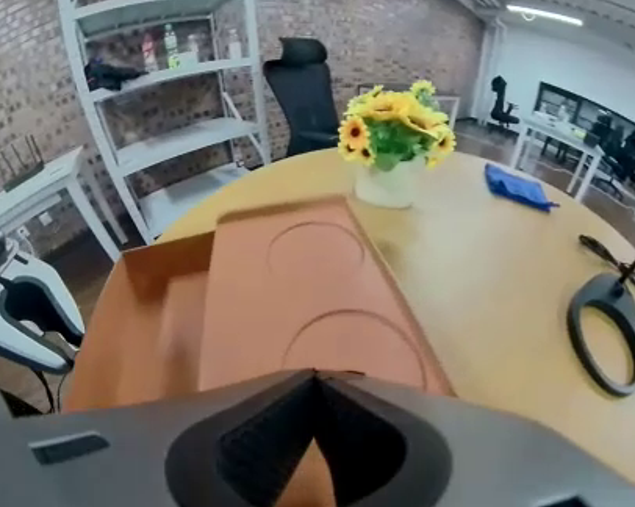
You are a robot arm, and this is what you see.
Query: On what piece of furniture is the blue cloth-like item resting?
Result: On the round table
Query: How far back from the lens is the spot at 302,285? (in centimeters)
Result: 15.8 cm
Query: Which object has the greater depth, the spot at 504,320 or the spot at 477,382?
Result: the spot at 504,320
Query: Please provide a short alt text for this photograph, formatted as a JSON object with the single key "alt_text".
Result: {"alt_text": "A wrist-camera view of an open orange-brown box and a pot of yellow flowers on a round wooden table in a workspace."}
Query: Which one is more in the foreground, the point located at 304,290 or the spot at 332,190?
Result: the point located at 304,290
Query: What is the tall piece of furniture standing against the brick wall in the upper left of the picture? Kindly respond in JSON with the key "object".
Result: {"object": "shelving unit"}
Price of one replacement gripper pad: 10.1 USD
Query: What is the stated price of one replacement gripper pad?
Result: The stated price of one replacement gripper pad is 10.1 USD.
